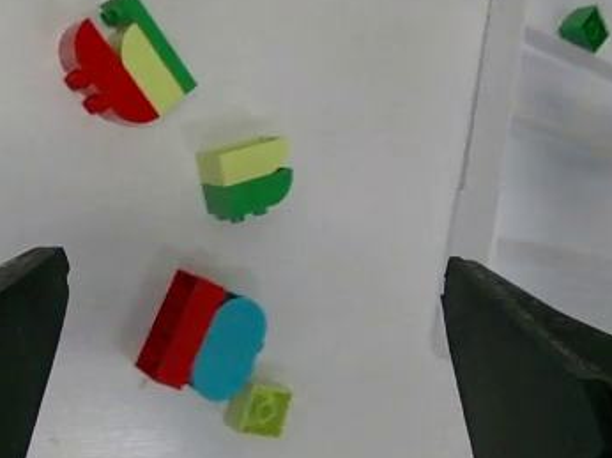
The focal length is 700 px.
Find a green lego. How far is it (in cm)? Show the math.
Position in the image: (257, 411)
Edges: (250, 434), (265, 380)
Size in the image = sqrt((265 - 250)^2 + (434 - 380)^2) = 56 px
Physical size ≈ 3.7 cm
Distance = focal length * physical size / size in the image = 700 * 3.7 / 56 = 46.2 cm
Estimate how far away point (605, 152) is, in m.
0.647
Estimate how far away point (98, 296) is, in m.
0.396
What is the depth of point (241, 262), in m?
0.446
